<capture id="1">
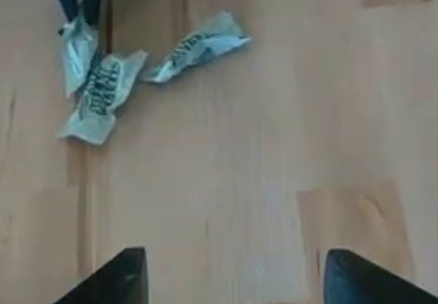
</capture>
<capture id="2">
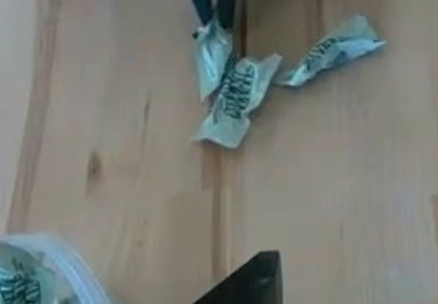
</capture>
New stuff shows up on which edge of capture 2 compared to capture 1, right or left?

left

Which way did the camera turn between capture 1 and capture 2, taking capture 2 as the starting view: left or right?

right

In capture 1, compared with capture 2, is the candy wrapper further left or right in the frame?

left

